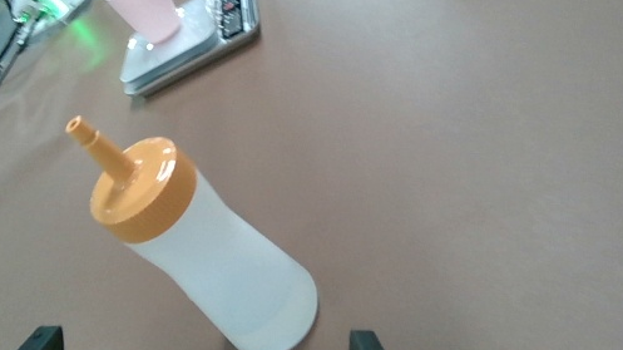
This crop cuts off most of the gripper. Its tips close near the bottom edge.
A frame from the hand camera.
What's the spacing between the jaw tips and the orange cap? 8.2 cm.
